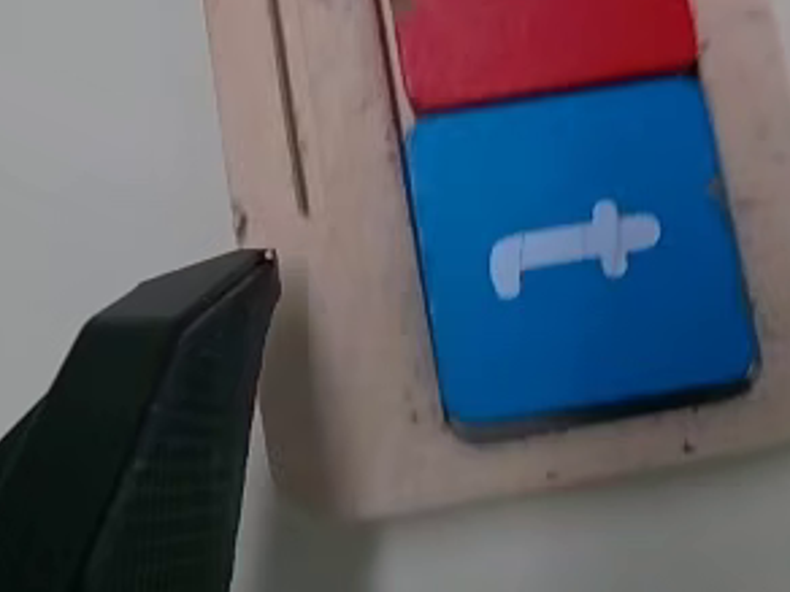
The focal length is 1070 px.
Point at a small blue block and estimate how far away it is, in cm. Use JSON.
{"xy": [580, 263], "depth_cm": 10.9}
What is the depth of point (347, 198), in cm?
11.7
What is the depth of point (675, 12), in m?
0.115
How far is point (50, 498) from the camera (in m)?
0.065
